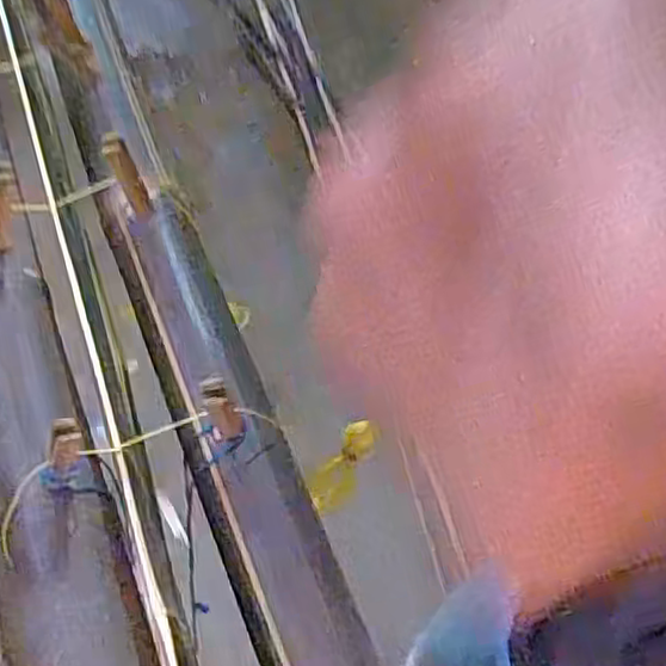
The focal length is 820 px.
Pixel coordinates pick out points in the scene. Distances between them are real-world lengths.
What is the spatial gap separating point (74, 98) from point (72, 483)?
0.334 m

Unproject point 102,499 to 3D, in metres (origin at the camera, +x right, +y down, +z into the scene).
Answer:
(-0.125, 0.090, 0.428)

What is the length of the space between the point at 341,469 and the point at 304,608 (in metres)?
0.133

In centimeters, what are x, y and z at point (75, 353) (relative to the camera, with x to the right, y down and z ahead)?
(-16.8, 1.4, 52.0)

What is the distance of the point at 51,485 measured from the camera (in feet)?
1.365

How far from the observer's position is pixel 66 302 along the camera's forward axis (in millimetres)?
524

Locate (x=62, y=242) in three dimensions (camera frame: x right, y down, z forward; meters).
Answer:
(-0.175, -0.058, 0.517)

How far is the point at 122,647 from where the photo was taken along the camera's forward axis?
0.388 m

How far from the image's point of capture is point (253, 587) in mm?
423

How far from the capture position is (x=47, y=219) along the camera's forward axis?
0.506 meters

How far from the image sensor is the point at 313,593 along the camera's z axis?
42.3 centimetres

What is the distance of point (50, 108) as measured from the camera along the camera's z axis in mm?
620

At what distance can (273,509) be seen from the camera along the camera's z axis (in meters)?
0.448

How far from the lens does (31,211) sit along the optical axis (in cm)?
50.1

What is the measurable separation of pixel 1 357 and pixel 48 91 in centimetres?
23.2
